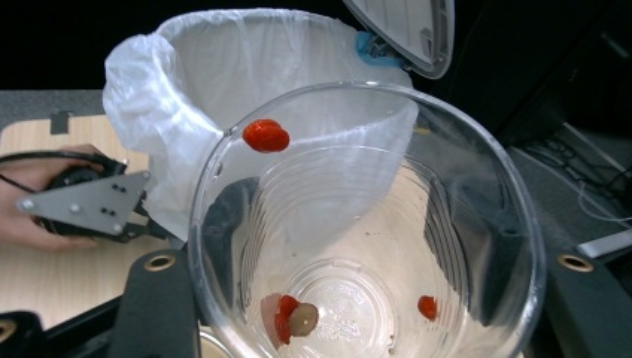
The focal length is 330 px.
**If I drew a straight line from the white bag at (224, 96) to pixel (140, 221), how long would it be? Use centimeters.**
Roughly 17.3 centimetres in a straight line.

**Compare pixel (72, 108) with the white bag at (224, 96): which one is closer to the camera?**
Closer: the white bag at (224, 96)

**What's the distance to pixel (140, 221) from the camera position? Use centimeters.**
It's 37.2 centimetres away.

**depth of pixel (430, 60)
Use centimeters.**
Roughly 25.1 centimetres from the viewpoint.

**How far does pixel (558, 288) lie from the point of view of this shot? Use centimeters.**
Somewhere near 6.0 centimetres.

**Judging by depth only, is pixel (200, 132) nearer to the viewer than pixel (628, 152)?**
Yes

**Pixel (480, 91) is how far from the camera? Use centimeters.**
I'd say 142.5 centimetres.

